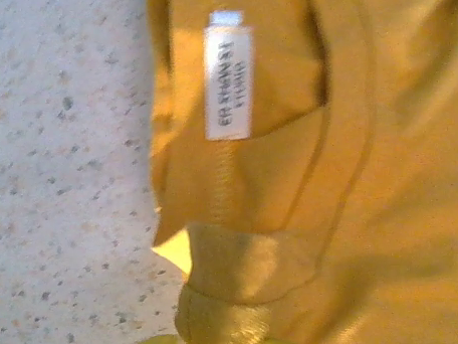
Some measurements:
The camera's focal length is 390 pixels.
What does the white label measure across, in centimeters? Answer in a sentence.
I'd put it at 1.7 cm.
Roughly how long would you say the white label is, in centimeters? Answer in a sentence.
It's about 4.7 cm long.
